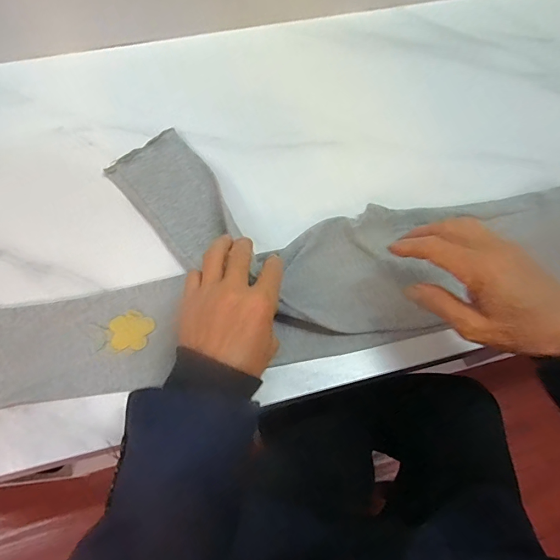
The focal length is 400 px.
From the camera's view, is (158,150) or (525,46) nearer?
(158,150)

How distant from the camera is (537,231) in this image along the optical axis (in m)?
0.441

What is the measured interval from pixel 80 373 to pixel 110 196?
0.629ft

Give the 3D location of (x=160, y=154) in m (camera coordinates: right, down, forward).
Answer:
(-0.136, -0.141, 0.453)

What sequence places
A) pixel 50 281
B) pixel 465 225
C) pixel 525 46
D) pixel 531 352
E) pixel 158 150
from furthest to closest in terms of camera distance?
pixel 525 46, pixel 158 150, pixel 50 281, pixel 465 225, pixel 531 352

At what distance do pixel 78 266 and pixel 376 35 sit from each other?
0.492m

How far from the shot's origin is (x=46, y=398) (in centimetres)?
34.0

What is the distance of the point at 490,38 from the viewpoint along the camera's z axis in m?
0.564

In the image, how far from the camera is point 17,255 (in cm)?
39.6

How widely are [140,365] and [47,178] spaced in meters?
0.242

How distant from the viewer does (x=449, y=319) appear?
1.006 ft

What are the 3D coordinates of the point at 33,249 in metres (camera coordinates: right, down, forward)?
(-0.253, -0.030, 0.401)

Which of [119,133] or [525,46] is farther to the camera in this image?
[525,46]

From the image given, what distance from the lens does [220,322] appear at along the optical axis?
0.294m

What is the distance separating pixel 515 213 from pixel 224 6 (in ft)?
1.532

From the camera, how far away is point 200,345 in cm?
29.1

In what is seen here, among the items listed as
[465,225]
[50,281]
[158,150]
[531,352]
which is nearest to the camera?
[531,352]

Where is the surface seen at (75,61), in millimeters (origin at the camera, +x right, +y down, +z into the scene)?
(-251, -267, 490)

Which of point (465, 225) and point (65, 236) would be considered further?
point (65, 236)

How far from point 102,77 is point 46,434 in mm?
407

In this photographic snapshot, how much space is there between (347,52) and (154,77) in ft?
0.857

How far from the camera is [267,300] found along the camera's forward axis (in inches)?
12.00

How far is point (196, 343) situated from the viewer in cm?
29.4
